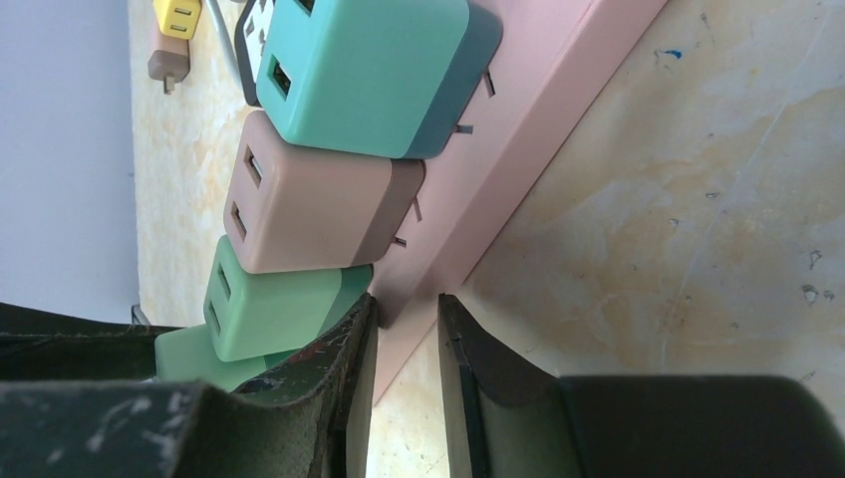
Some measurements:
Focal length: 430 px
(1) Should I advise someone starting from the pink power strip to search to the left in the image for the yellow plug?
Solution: yes
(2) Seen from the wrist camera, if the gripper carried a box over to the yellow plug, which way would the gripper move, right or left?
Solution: left
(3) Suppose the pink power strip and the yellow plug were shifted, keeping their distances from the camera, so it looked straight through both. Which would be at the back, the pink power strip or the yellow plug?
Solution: the yellow plug
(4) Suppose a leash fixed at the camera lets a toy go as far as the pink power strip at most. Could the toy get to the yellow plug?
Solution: no
